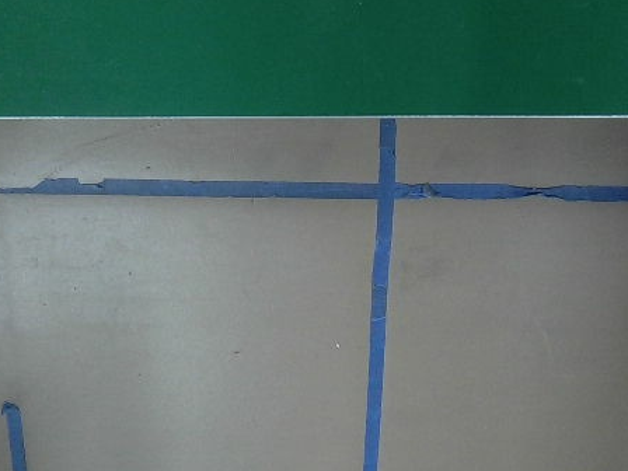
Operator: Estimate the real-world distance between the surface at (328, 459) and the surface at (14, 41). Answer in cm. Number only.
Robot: 32.1
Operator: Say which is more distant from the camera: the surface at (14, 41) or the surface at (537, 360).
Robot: surface at (537, 360)
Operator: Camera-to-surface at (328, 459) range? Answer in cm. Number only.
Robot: 44.7
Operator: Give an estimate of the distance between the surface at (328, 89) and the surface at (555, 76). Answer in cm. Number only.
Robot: 11.0
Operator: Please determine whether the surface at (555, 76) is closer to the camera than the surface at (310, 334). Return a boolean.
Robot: true
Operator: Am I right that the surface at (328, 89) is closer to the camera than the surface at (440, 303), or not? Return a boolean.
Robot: true
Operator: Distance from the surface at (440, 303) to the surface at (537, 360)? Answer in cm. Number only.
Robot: 7.7
